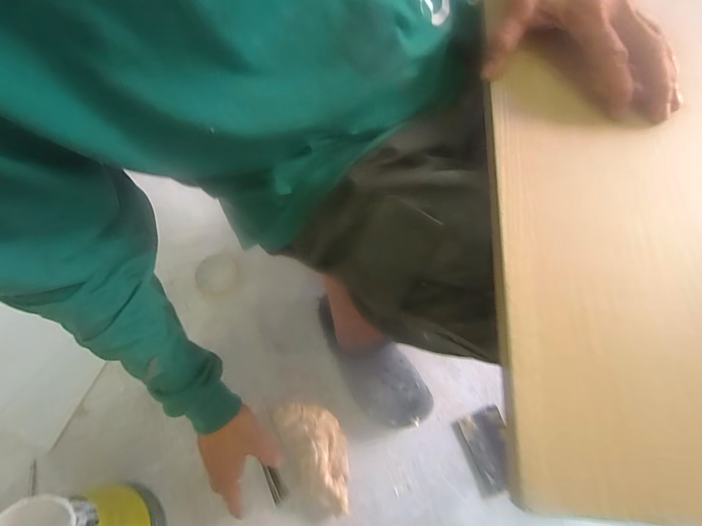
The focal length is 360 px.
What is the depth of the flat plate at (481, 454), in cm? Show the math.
Edges: (475, 411), (506, 490)
Actual size ≈ 13.5 cm
Size in the image = √((506 - 475)² + (490 - 411)²) = 85 px
Depth = focal length · actual size / size in the image = 360 · 13.5 / 85 = 57.2 cm
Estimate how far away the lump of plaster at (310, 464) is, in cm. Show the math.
Edges: (296, 401), (344, 515)
Actual size ≈ 18.9 cm
Size in the image = √((344 - 296)² + (515 - 401)²) = 124 px
Depth = focal length · actual size / size in the image = 360 · 18.9 / 124 = 54.9 cm
